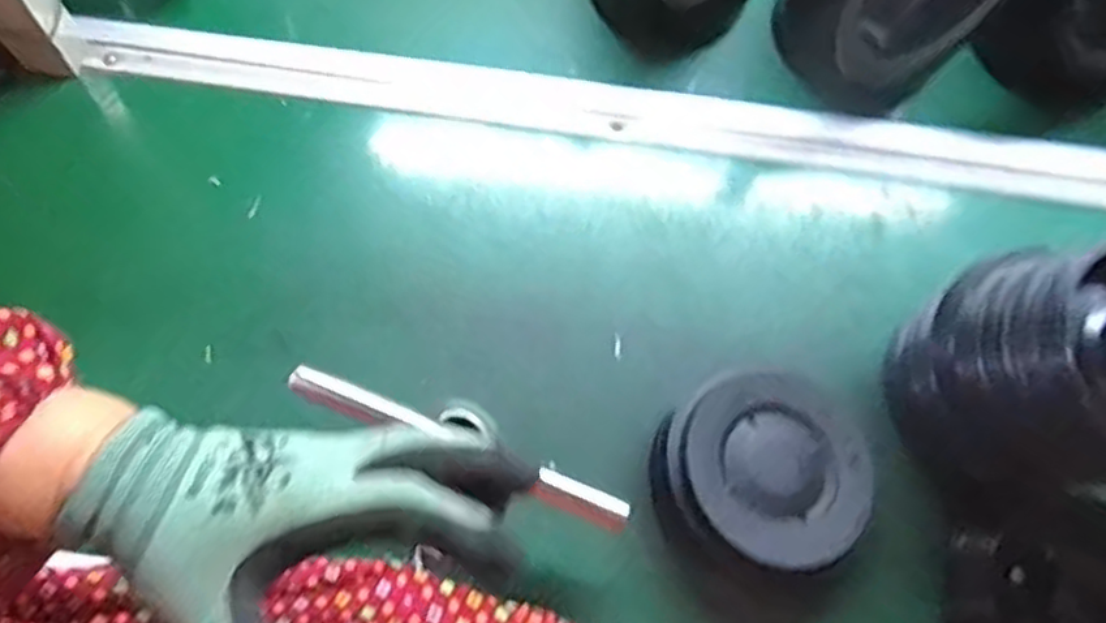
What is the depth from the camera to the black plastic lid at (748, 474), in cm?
50.9
